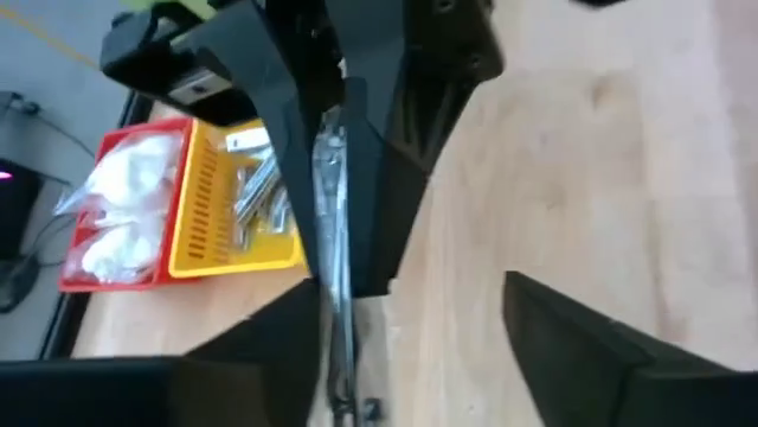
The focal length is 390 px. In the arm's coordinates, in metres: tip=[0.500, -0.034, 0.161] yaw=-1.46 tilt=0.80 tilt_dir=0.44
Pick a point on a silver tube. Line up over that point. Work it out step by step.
Silver tube: pixel (334, 256)
Spot straight below the gripper: (417, 284)
Gap right in the image ≈ -0.012 m
Gap up in the image ≈ 0.001 m
Image right, in the arm's axes = (cos(yaw), sin(yaw)) = (cos(-1.46), sin(-1.46)) = (0.111, -0.994)
Image up, in the arm's axes = (-sin(yaw), cos(yaw)) = (0.994, 0.111)
Move = gap right × image right + gap up × image up = -0.012 × (0.111, -0.994) + 0.001 × (0.994, 0.111) = (0.000, 0.012) m
Goal = tip + move = (0.500, -0.034) + (0.000, 0.012) = (0.500, -0.022) m
Length of the move = √(0.000² + 0.012²) = 0.012 m
Lined up before the move (within 0.02 m)? 0.012 < 0.02, so yes
